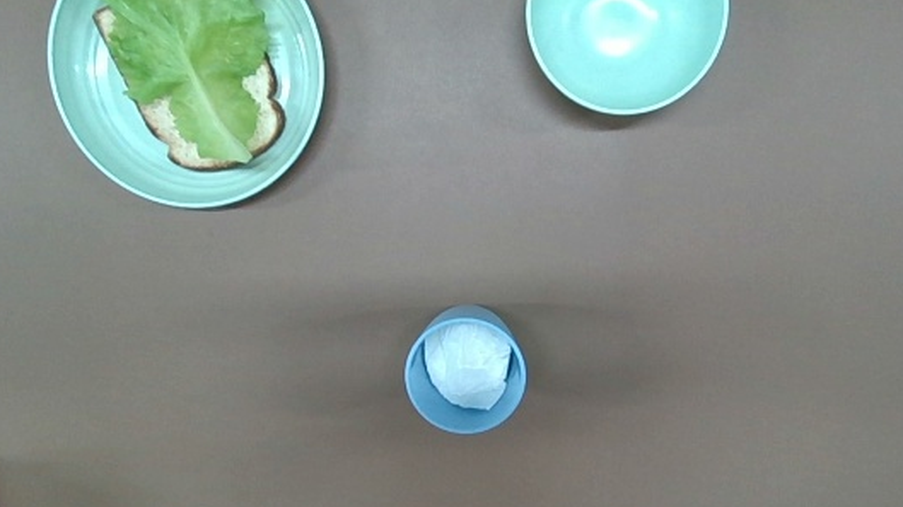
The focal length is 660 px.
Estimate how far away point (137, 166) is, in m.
0.50
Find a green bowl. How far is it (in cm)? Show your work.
Pixel: (627, 0)
Edges: (526, 8), (728, 8)
Span in pixels = 728 - 526 = 202 px
Real span ~ 13.4 cm
Depth = focal length * real span / span in pixels = 660 * 13.4 / 202 = 43.8 cm
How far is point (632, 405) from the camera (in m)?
0.54
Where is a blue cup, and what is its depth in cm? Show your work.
Pixel: (441, 412)
Edges: (424, 330), (509, 416)
Span in pixels = sqrt((509 - 424)**2 + (416 - 330)**2) = 121 px
Real span ~ 8.6 cm
Depth = focal length * real span / span in pixels = 660 * 8.6 / 121 = 46.9 cm
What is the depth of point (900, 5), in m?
0.49
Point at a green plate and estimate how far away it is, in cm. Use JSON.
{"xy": [103, 120], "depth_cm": 49.1}
